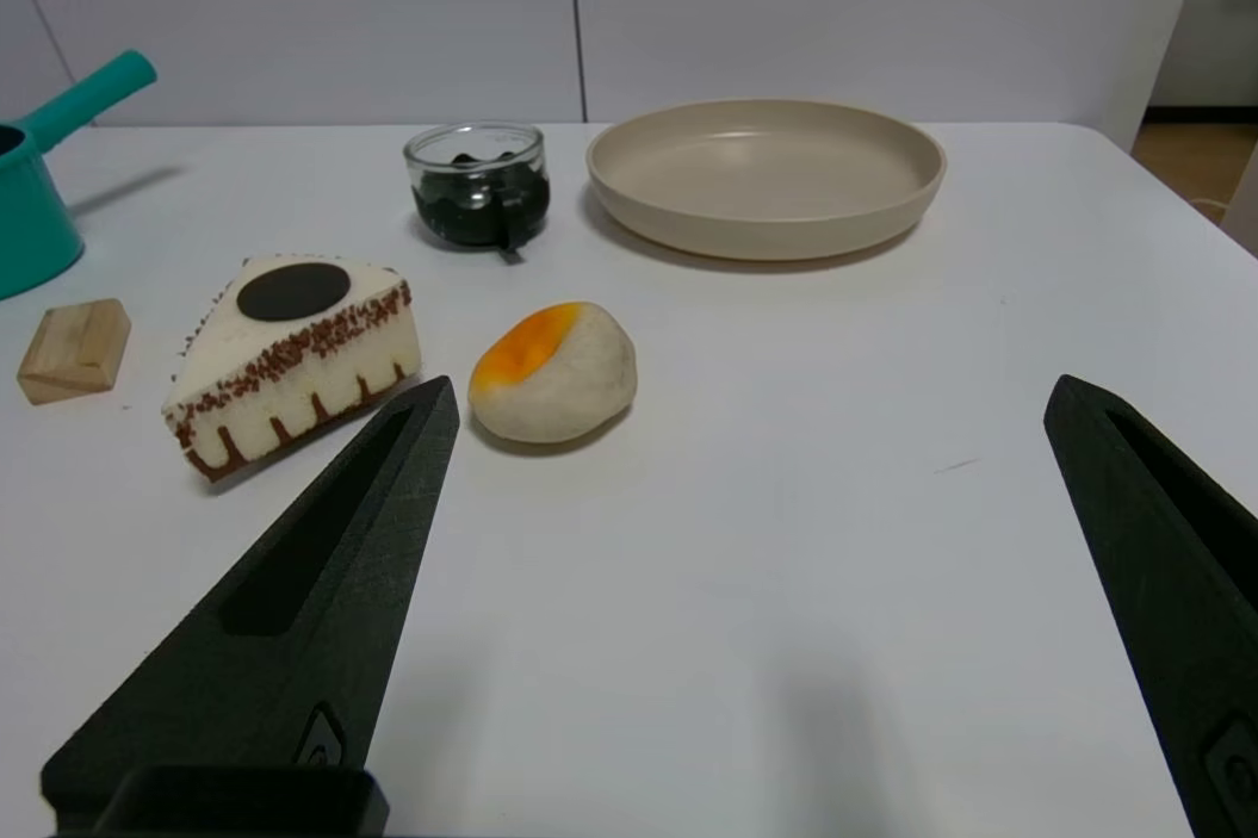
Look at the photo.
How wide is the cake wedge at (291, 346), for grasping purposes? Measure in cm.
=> Approximately 9 centimetres
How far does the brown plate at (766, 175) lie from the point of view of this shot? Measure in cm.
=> Approximately 51 centimetres
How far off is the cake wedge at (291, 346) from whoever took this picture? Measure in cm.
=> Approximately 27 centimetres
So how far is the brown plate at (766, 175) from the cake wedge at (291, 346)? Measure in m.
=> Approximately 0.34 metres
